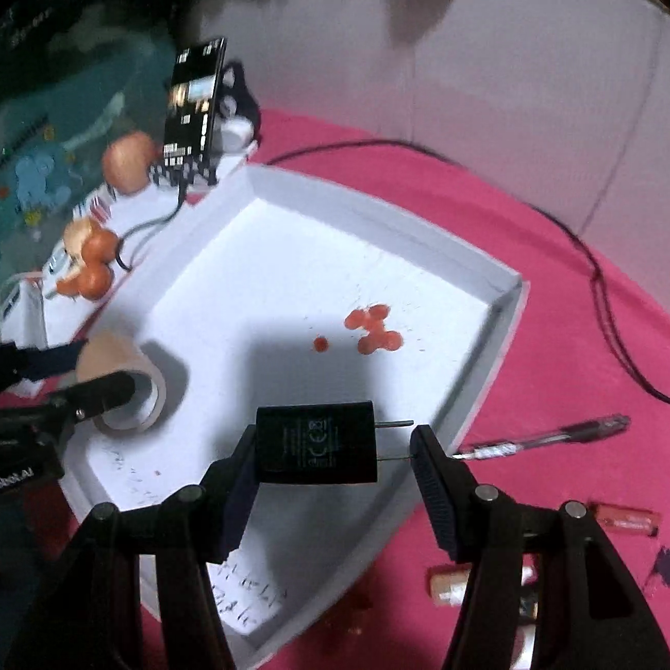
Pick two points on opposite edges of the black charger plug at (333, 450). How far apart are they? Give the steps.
True size: about 2.7 cm
Opposite edges: (331, 404), (335, 483)
Size in the image = sqrt((335 - 331)^2 + (483 - 404)^2) = 79 px
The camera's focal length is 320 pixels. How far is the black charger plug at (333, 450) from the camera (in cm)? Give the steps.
Depth = focal length * true size / size in the image = 320 * 2.7 / 79 = 10.9 cm
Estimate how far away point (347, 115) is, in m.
0.299
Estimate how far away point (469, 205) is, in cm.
24.7
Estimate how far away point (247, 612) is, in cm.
14.8
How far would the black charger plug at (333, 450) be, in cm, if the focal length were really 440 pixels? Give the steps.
Depth = focal length * true size / size in the image = 440 * 2.7 / 79 = 15.0 cm
